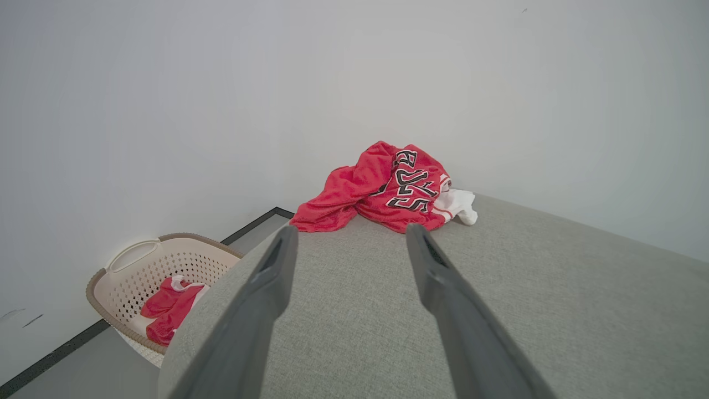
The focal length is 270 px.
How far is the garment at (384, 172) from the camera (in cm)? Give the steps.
Real span ≈ 12.8 cm
Edges: (383, 224), (385, 142)
Apparent span = sqrt((385 - 383)^2 + (224 - 142)^2) = 82 px
Distance = focal length * real span / apparent span = 270 * 12.8 / 82 = 42.1 cm
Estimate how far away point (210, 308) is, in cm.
24.8
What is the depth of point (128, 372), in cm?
51.9
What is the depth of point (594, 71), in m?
0.517
